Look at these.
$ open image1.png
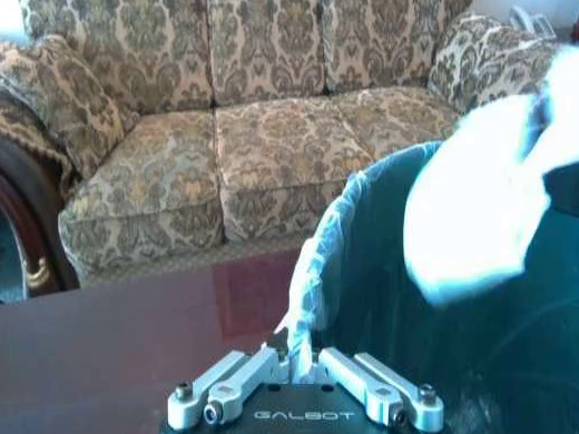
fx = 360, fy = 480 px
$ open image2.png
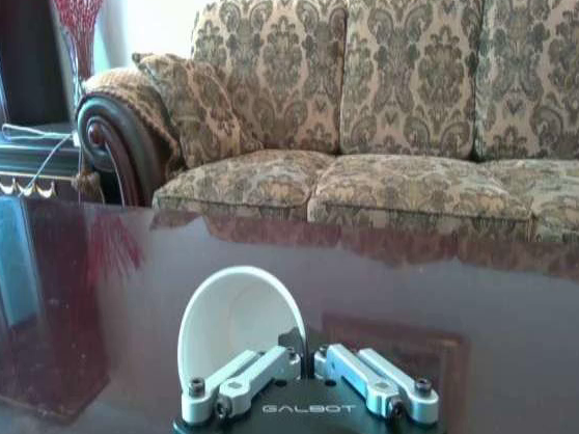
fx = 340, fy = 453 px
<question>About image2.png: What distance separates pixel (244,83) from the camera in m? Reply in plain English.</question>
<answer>The estimated depth of pixel (244,83) from the camera is 1.56 meters.</answer>
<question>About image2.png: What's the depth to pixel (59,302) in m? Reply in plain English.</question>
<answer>Pixel (59,302) lies at roughly 0.38 meters from the camera.</answer>
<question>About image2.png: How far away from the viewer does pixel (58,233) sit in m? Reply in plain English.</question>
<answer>Pixel (58,233) appears at a camera distance of 0.56 meters.</answer>
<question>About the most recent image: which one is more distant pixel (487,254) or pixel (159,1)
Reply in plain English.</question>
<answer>Of the pair pixel (487,254) and pixel (159,1), the one farther out is pixel (159,1).</answer>
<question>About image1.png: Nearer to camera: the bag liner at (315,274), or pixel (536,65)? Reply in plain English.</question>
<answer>Weighing the bag liner at (315,274) against pixel (536,65) for camera distance, the nearer is the bag liner at (315,274).</answer>
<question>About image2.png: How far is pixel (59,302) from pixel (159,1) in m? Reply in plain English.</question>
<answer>The distance separating pixel (59,302) and pixel (159,1) is roughly 1.93 meters.</answer>
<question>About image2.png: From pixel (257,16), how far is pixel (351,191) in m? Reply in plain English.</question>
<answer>The distance of pixel (257,16) from pixel (351,191) is about 0.92 meters.</answer>
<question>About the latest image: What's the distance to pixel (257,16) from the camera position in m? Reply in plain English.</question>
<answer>The estimated depth of pixel (257,16) from the camera is 1.55 meters.</answer>
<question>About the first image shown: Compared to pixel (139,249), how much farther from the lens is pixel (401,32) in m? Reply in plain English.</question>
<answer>With pixel (139,249) set to zero depth, pixel (401,32) sits at 0.52 meters.</answer>
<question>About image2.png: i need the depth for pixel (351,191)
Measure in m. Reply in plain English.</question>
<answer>The camera sees pixel (351,191) at a depth of 0.97 meters.</answer>
